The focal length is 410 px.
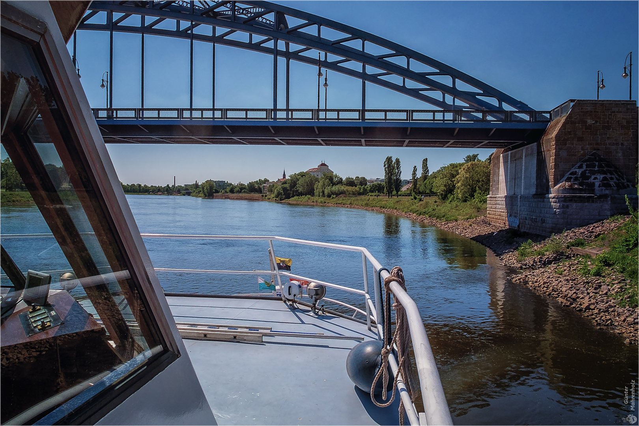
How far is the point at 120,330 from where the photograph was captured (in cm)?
135

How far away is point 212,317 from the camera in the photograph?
4262mm

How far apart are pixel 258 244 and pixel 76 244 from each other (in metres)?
23.7

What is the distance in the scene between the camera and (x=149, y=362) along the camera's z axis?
1.42m

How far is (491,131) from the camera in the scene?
2228cm

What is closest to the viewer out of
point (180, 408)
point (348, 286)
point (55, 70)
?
point (55, 70)

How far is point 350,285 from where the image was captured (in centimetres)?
1362

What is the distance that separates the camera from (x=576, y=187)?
58.1ft

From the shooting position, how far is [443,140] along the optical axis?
23.0 m

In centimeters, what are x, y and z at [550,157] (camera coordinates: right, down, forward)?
(1081, -259, 1916)

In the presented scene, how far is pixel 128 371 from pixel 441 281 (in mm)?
14657

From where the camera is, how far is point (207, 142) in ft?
86.7

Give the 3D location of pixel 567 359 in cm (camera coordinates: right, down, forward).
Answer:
(497, 292, 819)

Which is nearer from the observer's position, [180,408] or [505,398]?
[180,408]

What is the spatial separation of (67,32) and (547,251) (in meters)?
17.9

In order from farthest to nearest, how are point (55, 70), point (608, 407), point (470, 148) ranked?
point (470, 148), point (608, 407), point (55, 70)

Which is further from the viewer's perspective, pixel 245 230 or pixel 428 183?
pixel 428 183

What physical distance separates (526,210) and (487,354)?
50.6 ft

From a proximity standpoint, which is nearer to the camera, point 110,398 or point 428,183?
point 110,398

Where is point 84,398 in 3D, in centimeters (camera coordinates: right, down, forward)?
(-65, 52, 114)

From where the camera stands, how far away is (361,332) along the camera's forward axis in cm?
388

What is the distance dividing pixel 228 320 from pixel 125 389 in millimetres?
2945

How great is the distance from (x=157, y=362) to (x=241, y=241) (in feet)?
79.1
